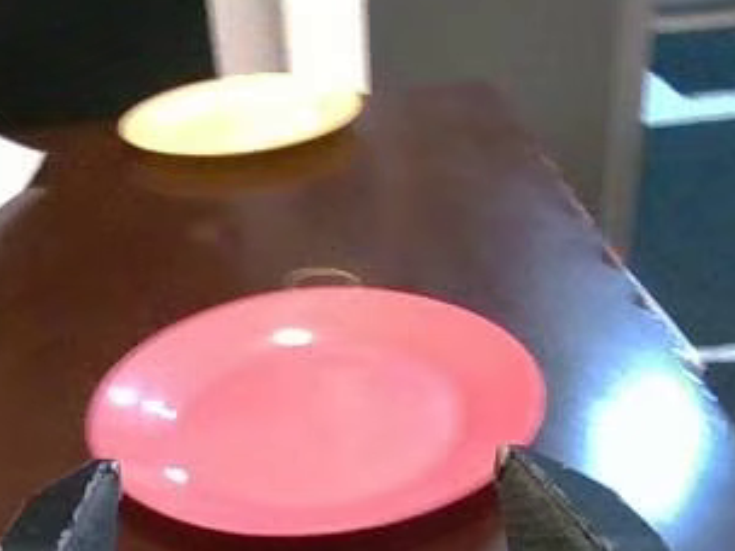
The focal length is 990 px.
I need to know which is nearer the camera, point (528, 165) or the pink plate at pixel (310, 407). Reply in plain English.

The pink plate at pixel (310, 407), by the look of it.

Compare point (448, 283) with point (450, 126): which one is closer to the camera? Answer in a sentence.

Point (448, 283) sits closer.

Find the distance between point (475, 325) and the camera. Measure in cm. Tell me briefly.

Somewhere near 51.3 cm.

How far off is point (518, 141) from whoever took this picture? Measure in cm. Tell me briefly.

Around 80.9 cm.

